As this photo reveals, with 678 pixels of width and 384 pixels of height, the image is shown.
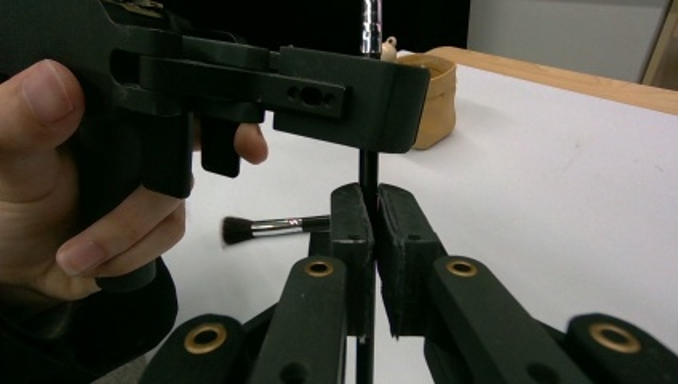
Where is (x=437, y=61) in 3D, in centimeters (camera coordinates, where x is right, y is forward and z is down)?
(10.3, 36.2, -13.6)

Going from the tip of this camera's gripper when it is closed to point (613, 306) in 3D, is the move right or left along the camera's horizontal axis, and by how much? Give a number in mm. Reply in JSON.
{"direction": "right", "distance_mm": 157}

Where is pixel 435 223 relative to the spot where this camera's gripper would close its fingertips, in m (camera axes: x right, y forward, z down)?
(0.071, 0.174, 0.020)

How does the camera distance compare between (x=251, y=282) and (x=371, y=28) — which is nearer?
(x=371, y=28)

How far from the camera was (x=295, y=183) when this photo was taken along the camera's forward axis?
0.37 metres

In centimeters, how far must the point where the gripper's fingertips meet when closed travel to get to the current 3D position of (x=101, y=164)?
9.9

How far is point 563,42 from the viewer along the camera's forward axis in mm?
1307

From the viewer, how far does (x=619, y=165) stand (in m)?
0.30

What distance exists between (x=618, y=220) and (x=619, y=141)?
0.362 feet

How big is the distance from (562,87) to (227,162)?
1.574 ft

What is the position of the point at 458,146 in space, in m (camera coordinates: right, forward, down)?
(0.126, 0.365, -0.047)

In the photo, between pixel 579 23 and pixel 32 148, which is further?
pixel 579 23

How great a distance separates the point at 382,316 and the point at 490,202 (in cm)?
13.8

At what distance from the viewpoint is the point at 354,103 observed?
9.2 centimetres

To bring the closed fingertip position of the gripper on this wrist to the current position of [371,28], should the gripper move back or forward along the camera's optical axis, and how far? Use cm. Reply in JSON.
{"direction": "back", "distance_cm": 2.7}

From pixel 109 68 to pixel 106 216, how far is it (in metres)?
0.06

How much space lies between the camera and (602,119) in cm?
35.5

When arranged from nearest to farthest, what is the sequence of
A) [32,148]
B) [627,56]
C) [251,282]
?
[32,148] → [251,282] → [627,56]

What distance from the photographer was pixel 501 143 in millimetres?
354

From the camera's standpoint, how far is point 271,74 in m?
0.10

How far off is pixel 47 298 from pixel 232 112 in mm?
131

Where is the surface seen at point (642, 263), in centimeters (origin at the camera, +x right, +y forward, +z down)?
(19.9, 22.6, 4.7)

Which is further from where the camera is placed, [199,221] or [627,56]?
[627,56]

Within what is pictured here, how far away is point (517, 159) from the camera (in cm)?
33.0

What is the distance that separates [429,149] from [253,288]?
0.23 meters

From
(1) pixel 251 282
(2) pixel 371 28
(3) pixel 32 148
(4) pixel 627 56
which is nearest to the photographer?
(2) pixel 371 28

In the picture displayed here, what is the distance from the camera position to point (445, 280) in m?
0.06
